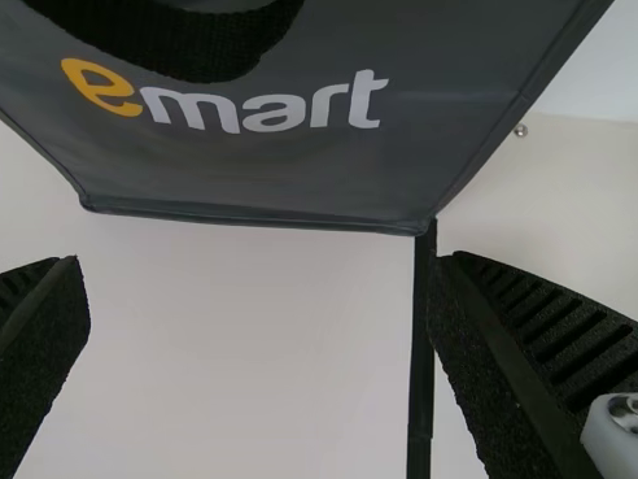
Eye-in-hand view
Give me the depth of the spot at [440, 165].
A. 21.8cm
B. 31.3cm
B.
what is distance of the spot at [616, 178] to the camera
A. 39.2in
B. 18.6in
B.
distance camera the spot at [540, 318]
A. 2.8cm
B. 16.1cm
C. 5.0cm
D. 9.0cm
D.
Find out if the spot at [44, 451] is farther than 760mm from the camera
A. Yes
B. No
B.
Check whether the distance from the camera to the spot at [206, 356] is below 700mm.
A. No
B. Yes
B.
